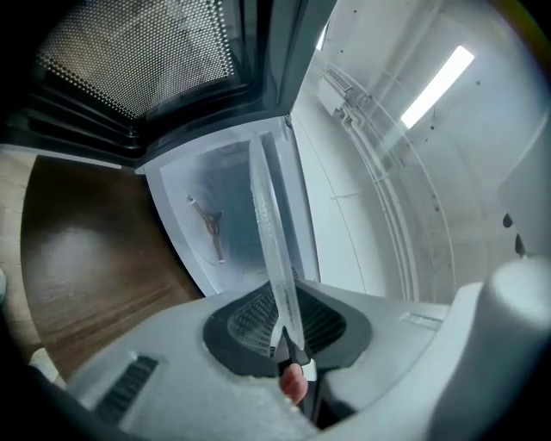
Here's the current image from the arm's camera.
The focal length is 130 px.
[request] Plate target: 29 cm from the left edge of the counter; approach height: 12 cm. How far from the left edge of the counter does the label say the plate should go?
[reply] The label says the plate should go 29 cm from the left edge of the counter.
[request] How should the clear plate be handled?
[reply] Grip it firmly but gently by the rim and keep it from knocking against the microwave, since it looks like breakable glass.
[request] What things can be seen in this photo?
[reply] An open microwave with a small brownish hub inside, a clear glass plate held by a gripper, a dark brown surface, and a white ceiling with a bright light.
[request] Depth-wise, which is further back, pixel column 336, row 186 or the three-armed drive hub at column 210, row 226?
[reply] Pixel column 336, row 186.
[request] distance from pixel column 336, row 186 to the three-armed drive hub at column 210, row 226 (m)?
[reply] 2.27 meters.
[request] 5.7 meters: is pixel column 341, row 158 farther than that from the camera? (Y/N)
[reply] N.
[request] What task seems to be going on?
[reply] Moving a glass plate into or out of a microwave
